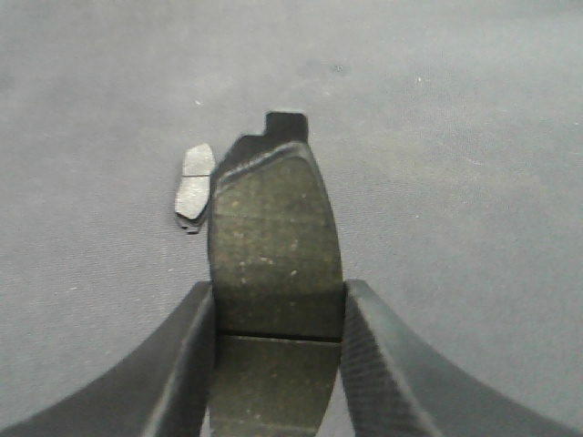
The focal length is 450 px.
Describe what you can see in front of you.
Two dark gripper fingers reach in from the bottom of the view, with a long dark olive object between them that has a black tip and a dark line across it. A small, pale grey object lies just to its left. The surface behind them is plain, grey and a little speckled.
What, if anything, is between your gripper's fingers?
A long, dark olive object with a black tip.
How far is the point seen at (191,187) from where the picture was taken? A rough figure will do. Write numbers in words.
forty-three centimetres
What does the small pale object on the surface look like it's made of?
Possibly metal or plastic; it's hard to tell.
